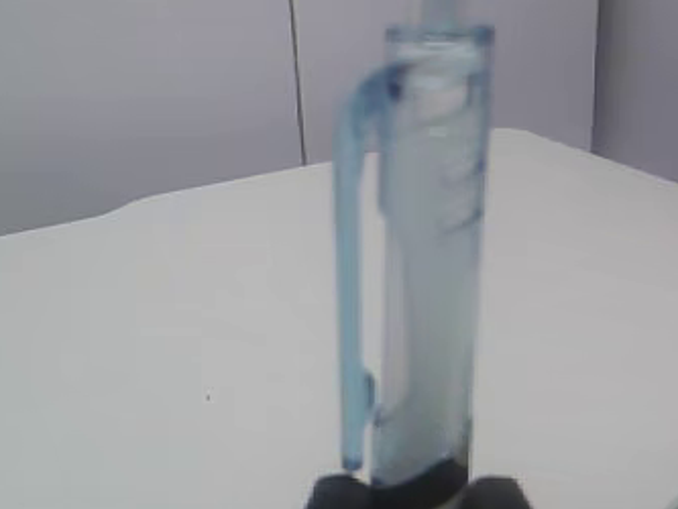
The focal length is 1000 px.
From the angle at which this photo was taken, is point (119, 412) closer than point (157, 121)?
Yes

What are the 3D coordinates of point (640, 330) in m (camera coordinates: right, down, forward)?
(0.185, 0.047, 0.604)

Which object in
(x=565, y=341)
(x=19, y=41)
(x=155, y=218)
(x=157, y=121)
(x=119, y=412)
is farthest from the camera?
(x=157, y=121)

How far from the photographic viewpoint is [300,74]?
1024mm

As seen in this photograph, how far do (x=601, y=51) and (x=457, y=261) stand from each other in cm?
116.1

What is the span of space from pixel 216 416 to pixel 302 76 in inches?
21.97

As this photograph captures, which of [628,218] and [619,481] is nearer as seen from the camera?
[619,481]

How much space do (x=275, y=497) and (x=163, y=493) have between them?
5.3 cm

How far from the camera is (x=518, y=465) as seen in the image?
479 mm

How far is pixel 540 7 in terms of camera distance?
111.8 cm

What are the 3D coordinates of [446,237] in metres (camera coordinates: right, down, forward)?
(0.011, -0.002, 0.098)

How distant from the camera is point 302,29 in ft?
3.302

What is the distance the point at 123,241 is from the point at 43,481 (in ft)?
1.030

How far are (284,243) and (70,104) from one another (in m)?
0.301

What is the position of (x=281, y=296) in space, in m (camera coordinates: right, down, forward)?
(-0.038, 0.028, 0.672)

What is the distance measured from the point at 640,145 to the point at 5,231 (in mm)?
712

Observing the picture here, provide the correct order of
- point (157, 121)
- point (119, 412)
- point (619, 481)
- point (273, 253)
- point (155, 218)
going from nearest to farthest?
point (619, 481) < point (119, 412) < point (273, 253) < point (155, 218) < point (157, 121)

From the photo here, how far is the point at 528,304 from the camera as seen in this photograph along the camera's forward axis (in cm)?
64.4

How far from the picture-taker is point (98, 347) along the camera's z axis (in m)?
0.616

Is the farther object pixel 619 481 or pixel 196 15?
pixel 196 15

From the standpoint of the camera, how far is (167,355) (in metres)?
0.601

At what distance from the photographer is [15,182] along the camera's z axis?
3.104 feet

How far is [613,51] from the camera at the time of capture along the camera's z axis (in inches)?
46.37
